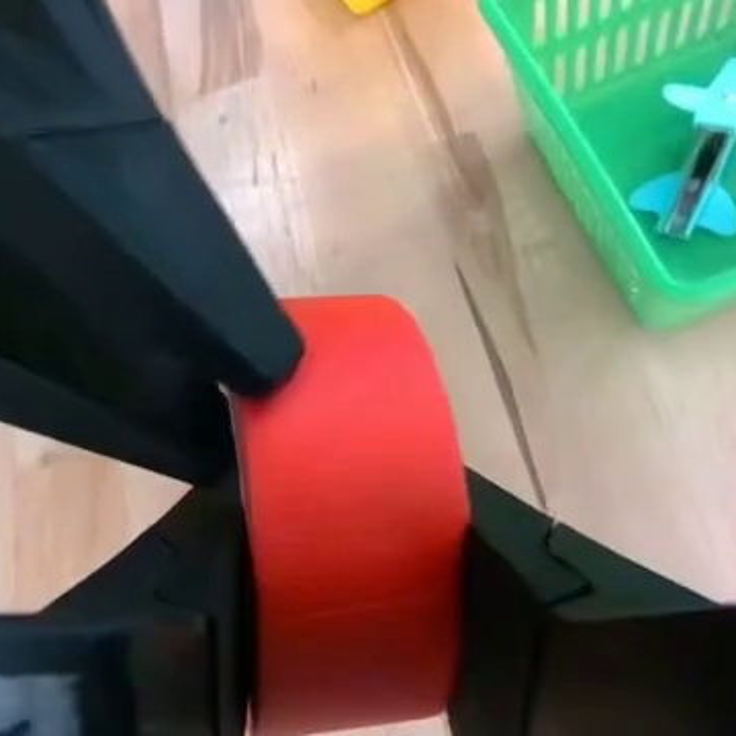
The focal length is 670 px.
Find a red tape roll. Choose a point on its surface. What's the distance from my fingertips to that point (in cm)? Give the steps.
Where the fingertips would meet: at (345, 480), depth ≈ 10.9 cm
Red tape roll: at (350, 452), depth ≈ 7.8 cm
Forward = object depth - fingertip depth = 7.8 - 10.9 = -3.1 cm
Right of the fingertips ≈ -0.2 cm
Down from the fingertips ≈ -0.8 cm
Straight-line distance = sqrt(forward^2 + right^2 + down^2) = sqrt((-3.1)^2 + (-0.2)^2 + (-0.8)^2) = 3.2 cm
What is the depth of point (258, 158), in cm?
26.5
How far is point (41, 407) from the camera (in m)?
0.089
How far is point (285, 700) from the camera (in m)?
0.078
